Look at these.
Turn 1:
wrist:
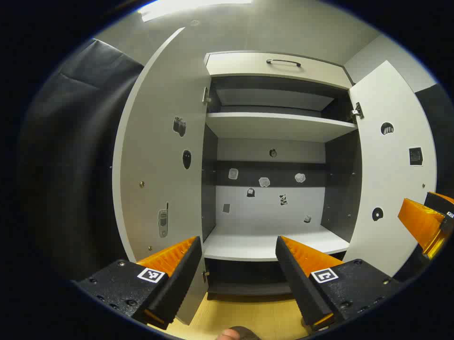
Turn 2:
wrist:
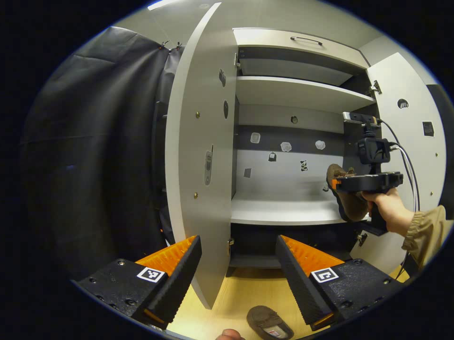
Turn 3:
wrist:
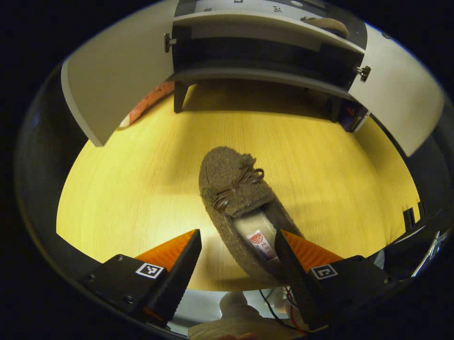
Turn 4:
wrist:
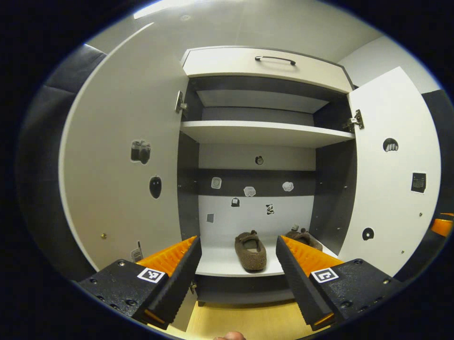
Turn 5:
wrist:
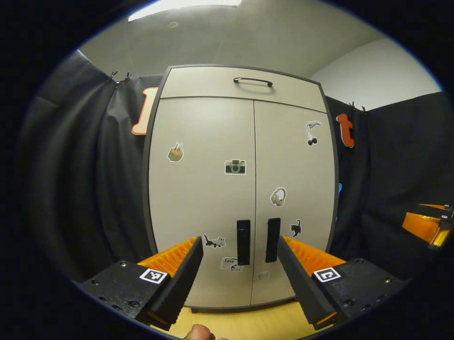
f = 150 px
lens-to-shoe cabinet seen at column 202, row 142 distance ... 31.9 cm
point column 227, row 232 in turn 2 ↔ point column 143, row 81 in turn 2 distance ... 79.8 cm
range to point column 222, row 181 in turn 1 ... 62.2 cm
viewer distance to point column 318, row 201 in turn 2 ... 49.5 cm
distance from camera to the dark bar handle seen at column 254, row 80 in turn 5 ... 35.3 cm
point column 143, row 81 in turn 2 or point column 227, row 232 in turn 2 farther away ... point column 143, row 81 in turn 2
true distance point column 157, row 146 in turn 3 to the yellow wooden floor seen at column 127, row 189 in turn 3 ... 11.8 cm
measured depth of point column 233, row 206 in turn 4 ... 57.2 cm
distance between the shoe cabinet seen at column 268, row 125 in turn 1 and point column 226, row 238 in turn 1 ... 44.2 cm
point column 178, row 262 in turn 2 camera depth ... 9.2 cm
